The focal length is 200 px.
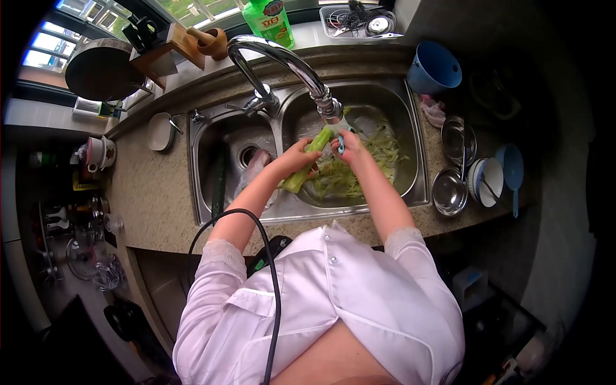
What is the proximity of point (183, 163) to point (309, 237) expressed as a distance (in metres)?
0.529

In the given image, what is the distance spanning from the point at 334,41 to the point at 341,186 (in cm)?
51.0

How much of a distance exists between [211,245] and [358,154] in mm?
370

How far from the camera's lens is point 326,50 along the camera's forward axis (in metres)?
0.472

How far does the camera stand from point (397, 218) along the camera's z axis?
1.184ft

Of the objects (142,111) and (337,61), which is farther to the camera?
(142,111)

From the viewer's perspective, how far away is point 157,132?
592 mm

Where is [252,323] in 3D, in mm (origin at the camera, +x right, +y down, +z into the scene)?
(-56, 154, 183)

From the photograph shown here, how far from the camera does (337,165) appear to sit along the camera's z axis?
640mm

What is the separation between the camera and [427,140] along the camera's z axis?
19.90 inches

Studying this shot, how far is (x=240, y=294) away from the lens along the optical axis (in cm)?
20.8

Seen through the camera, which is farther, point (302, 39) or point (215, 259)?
point (302, 39)

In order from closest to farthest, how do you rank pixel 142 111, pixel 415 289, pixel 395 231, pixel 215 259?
1. pixel 415 289
2. pixel 215 259
3. pixel 395 231
4. pixel 142 111

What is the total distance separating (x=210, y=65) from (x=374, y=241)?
763 millimetres

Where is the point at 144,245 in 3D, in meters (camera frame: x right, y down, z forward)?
(-0.716, 0.262, 0.666)

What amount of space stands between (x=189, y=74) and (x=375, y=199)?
0.699 m

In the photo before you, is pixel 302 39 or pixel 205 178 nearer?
pixel 302 39

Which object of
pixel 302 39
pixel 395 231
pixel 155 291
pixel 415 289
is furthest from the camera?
pixel 155 291

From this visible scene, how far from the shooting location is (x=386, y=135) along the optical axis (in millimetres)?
702

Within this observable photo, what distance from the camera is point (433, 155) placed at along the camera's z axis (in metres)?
0.505

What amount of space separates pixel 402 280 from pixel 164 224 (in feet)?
2.623

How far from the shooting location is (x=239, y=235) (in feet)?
1.227

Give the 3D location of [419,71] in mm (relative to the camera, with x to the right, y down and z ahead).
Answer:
(324, -319, 401)
